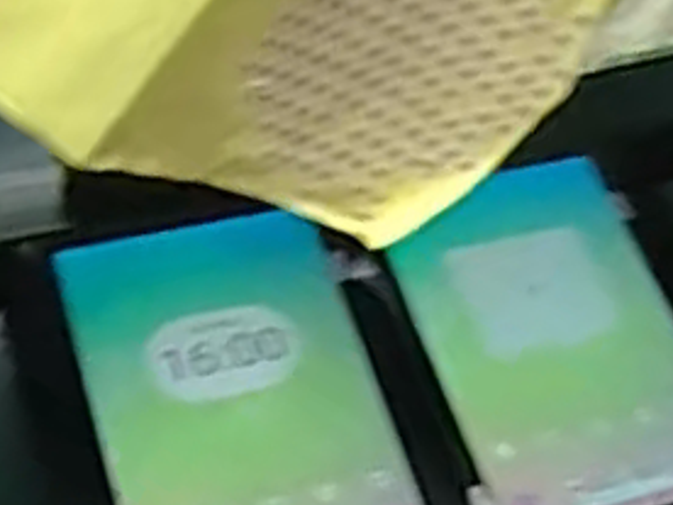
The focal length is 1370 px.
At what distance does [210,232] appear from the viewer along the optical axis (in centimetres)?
79.7

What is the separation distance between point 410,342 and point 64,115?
0.48m

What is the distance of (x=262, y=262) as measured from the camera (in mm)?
790

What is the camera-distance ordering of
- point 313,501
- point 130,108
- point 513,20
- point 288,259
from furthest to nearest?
point 288,259
point 313,501
point 513,20
point 130,108

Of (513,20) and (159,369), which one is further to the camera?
(159,369)

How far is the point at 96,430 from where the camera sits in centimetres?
70.2

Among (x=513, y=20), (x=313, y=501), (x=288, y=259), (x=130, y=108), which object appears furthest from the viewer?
(x=288, y=259)

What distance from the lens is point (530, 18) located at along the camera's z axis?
1.178 ft

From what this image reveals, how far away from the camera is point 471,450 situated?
72.8cm

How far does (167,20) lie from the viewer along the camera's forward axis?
0.30m

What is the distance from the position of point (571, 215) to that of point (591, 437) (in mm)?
153

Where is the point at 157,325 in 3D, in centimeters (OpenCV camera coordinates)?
(-9.8, 4.0, 75.3)

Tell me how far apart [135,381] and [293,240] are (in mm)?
135

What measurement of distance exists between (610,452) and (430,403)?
0.10 meters

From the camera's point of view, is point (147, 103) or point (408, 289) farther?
point (408, 289)

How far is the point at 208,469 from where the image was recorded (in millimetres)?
698

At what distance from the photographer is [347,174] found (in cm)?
37.8

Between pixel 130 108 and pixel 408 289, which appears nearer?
pixel 130 108

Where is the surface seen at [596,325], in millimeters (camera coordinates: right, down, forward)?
(151, 42, 790)

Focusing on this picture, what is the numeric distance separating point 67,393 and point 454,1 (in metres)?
0.46

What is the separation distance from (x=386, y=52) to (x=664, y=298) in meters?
0.48

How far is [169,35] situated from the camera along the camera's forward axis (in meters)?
0.30

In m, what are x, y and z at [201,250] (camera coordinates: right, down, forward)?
(-0.078, -0.001, 0.789)
